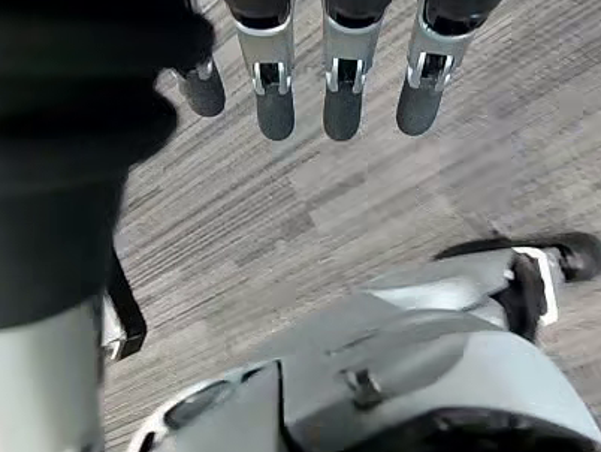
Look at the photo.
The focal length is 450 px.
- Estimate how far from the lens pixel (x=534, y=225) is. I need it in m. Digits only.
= 0.531
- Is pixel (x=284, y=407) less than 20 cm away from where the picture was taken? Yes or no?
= yes
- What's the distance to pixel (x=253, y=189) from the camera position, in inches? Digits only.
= 26.4
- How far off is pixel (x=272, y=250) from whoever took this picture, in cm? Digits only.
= 67.7
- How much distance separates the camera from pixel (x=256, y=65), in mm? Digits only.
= 155
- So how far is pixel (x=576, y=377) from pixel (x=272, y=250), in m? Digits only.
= 0.427
